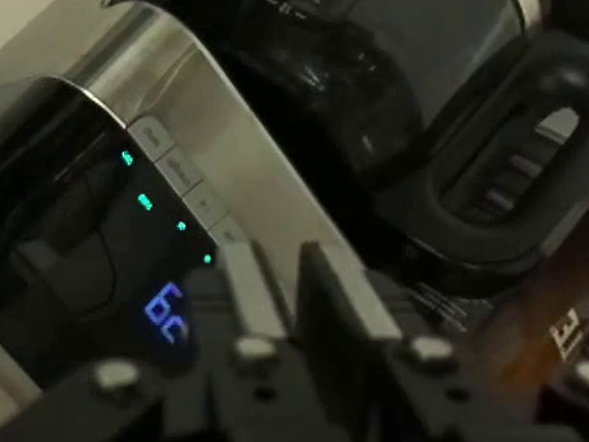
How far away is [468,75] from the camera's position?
0.440m

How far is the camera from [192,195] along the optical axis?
13.57 inches

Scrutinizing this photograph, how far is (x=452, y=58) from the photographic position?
438mm

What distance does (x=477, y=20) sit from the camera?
1.456 feet

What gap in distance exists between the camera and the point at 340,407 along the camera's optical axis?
0.470 ft

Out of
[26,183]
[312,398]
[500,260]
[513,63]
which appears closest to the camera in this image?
[312,398]

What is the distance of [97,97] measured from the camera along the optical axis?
1.090ft

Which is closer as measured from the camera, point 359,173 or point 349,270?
point 349,270

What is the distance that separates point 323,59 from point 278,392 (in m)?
0.312

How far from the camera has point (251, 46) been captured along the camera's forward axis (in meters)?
0.416

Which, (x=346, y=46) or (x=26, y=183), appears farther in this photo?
(x=346, y=46)

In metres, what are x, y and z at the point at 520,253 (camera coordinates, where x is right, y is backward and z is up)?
(0.088, -0.408, -0.013)

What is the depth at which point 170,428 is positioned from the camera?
4.64 inches

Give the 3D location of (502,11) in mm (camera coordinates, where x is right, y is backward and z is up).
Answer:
(89, -449, 93)

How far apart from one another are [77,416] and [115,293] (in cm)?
22.5

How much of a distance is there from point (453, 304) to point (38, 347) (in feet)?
0.649

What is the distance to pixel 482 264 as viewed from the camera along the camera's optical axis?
41.1 cm

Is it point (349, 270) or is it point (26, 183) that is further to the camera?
point (26, 183)

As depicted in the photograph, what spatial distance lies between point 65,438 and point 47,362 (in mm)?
219

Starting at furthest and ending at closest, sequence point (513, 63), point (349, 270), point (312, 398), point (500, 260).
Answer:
point (513, 63), point (500, 260), point (349, 270), point (312, 398)

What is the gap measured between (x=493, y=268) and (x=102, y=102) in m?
0.176

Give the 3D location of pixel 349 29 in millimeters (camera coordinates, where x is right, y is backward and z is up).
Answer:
(22, -426, 83)

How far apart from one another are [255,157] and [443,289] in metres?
0.114
